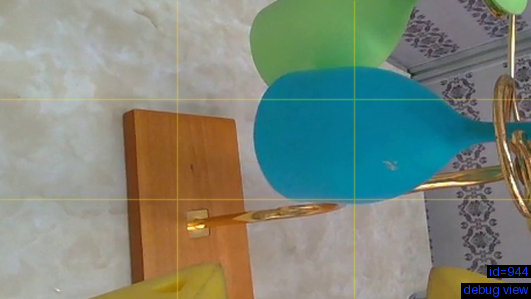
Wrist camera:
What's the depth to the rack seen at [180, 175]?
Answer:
~42.5 cm
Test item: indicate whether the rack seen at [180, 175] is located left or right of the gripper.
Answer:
Left
